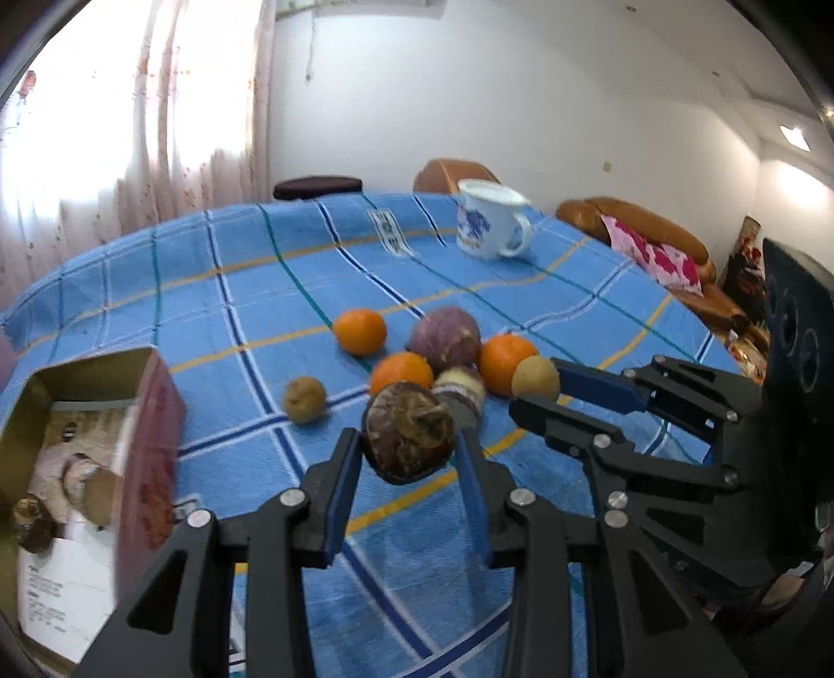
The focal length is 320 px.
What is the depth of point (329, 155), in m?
2.044
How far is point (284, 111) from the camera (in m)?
1.769
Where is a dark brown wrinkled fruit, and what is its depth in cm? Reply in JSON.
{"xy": [408, 439], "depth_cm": 11.0}
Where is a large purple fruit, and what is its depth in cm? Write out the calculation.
Pixel: (444, 339)
Opposite edges: (406, 345), (480, 335)
Apparent size = sqrt((480 - 406)^2 + (345 - 335)^2) = 75 px
Actual size: about 4.9 cm
Depth = focal length * actual size / apparent size = 320 * 4.9 / 75 = 20.9 cm
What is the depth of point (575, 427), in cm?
12.1
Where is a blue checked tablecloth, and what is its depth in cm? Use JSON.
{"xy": [250, 308], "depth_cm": 27.1}
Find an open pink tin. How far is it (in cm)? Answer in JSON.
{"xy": [151, 433], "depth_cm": 12.2}
